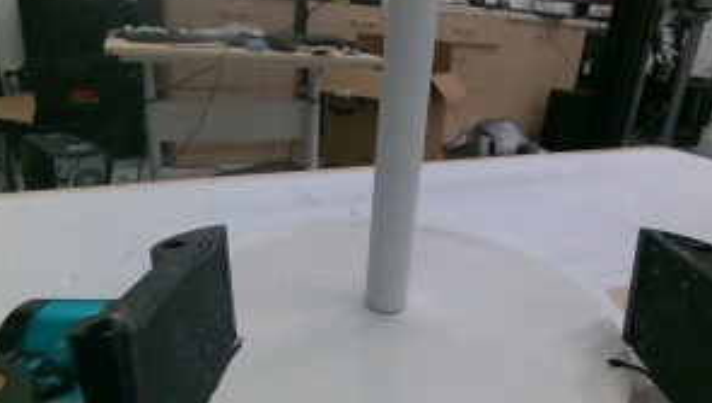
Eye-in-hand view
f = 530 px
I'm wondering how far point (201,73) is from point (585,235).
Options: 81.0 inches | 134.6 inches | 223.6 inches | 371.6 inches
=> 81.0 inches
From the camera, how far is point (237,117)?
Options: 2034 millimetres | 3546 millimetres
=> 2034 millimetres
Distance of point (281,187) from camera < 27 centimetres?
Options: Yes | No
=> No
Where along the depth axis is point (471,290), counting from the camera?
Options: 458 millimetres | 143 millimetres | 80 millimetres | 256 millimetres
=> 256 millimetres
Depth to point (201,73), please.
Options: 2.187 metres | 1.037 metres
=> 2.187 metres
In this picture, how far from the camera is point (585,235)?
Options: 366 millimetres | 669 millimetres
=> 366 millimetres
